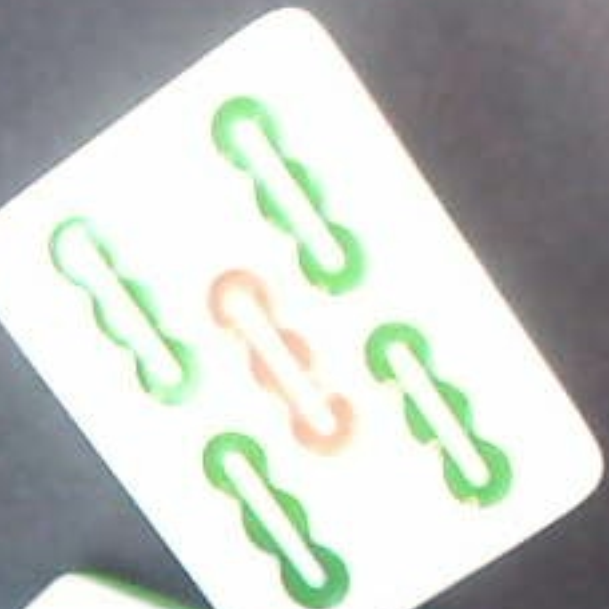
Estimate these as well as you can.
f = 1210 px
(1) I'm about to grab the white mahjong tile at (x=236, y=281). How wide is it?
A. 6 cm
B. 3 cm
C. 2 cm
Solution: B.
(2) Find the depth of the white mahjong tile at (x=236, y=281).
A. 6 cm
B. 9 cm
Solution: B.
